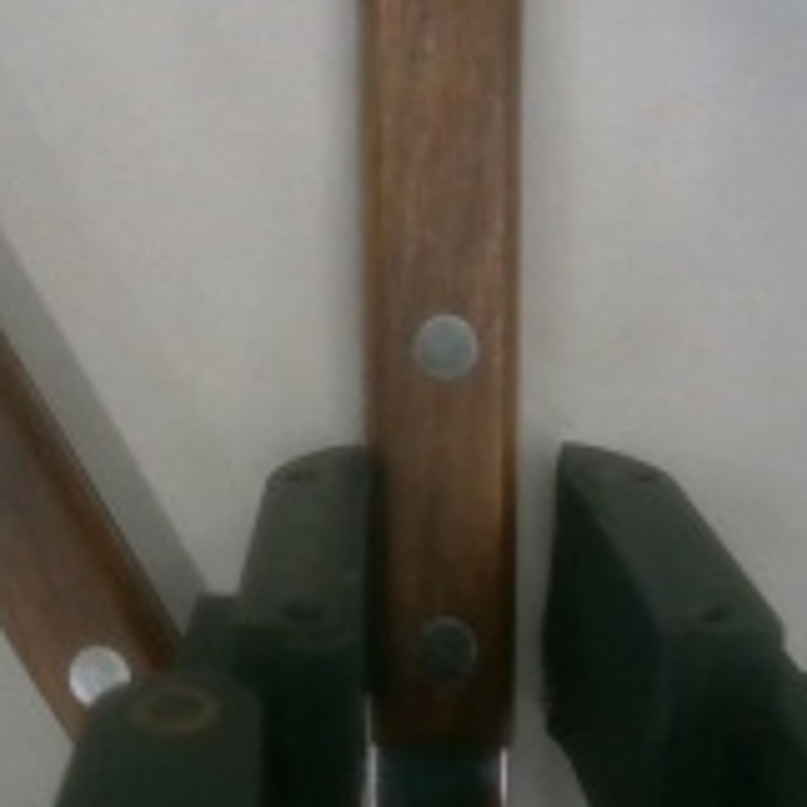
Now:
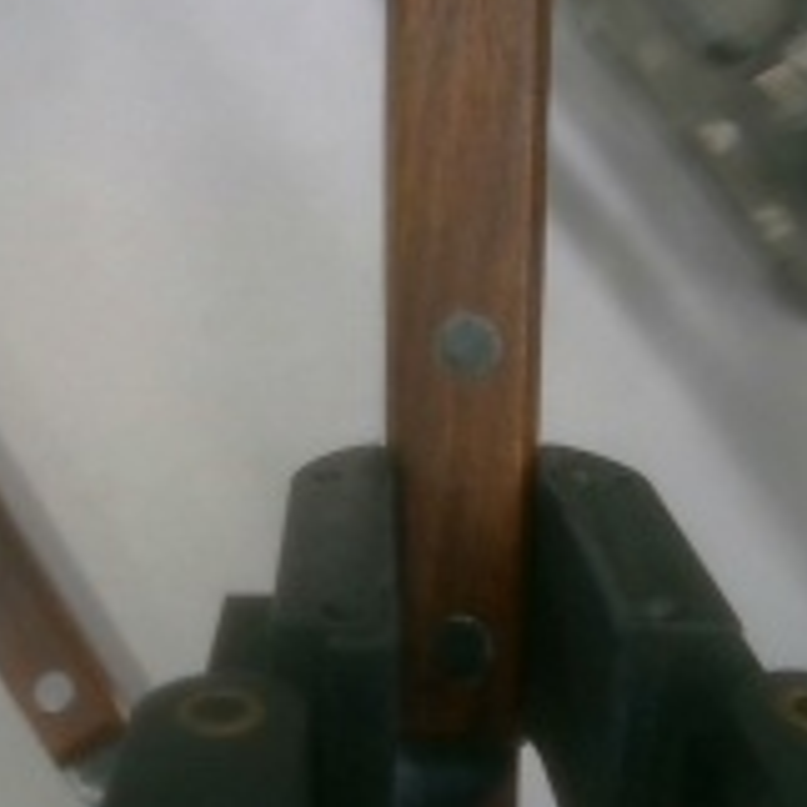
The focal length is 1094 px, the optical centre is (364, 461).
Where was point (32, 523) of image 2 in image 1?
[57, 387]
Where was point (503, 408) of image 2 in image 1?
moved
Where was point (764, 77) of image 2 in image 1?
out of view
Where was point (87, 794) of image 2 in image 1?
out of view
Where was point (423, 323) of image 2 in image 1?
moved
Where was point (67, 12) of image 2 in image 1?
out of view
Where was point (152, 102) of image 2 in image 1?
out of view
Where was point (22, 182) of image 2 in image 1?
out of view
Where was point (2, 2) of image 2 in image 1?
out of view
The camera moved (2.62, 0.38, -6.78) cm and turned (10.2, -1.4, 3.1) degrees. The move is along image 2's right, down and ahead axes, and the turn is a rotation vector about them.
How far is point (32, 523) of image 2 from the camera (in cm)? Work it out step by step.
Match in image 1: (57, 387)
Lens distortion: small
Corrected for the turn = (57, 387) rotated by (-10.2, 1.4, -3.1) degrees = (86, 598)
Disparity in y = 598 − 523 = 75 px
Pixels from centre = 598 − 461 = 137 px
Depth = (focal length × move down − pixels from centre × move ahead) / disparity = (1094 × 0.38 − 137 × (-6.78)) / 75 = (415.72 − (-928.86)) / 75 = 1344.58 / 75 = 17.9 cm
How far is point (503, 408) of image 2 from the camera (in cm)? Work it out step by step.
Match in image 1: it moved, so can't triangulate
Depth by eye ≈ 8.4 cm
